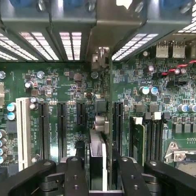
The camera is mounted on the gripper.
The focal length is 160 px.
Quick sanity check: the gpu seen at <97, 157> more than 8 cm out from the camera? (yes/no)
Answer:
Yes
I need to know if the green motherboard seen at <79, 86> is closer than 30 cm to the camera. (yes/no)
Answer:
Yes
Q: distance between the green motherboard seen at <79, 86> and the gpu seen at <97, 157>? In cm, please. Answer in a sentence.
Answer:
The gpu seen at <97, 157> lies at a distance from the green motherboard seen at <79, 86> of about 8.7 cm.
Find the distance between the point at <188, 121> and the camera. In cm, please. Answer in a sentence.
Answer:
The point at <188, 121> lies at roughly 19.3 cm from the camera.
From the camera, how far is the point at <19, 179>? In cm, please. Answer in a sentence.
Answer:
The depth of the point at <19, 179> is 7.9 cm.
